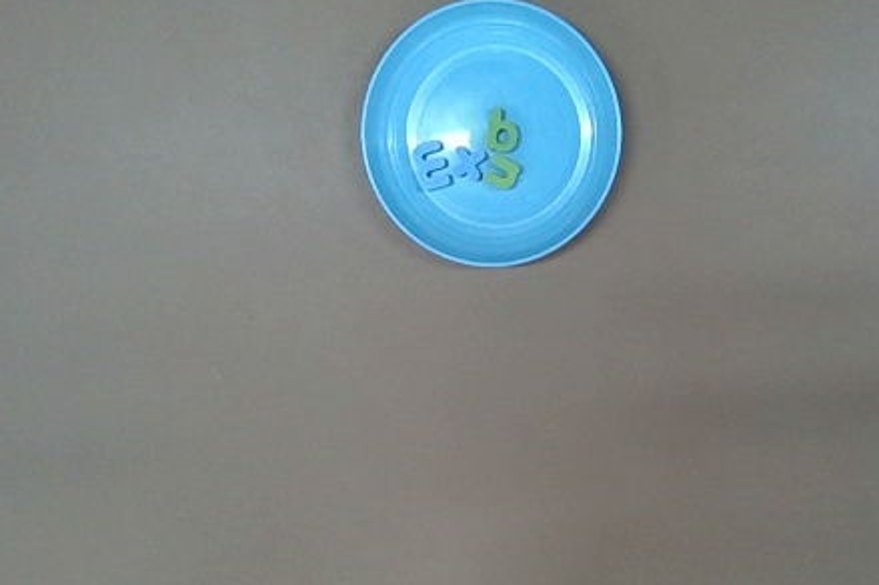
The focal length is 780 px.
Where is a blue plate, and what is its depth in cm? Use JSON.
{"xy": [489, 69], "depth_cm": 59.9}
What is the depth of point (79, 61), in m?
0.61
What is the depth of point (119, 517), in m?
0.69
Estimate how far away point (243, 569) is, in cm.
69.3
